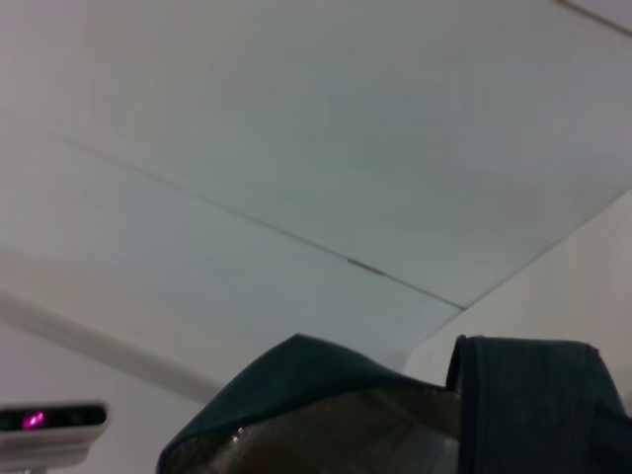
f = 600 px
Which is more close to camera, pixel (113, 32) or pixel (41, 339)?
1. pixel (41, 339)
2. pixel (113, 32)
2
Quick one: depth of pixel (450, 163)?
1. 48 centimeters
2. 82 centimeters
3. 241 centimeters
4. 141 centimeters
1
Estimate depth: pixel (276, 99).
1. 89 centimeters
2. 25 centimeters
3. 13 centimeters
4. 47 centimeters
4
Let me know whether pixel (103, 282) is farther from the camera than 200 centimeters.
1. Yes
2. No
2
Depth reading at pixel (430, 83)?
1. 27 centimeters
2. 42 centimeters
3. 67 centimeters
2
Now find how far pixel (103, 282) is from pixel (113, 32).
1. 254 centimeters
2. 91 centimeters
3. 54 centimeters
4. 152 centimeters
3
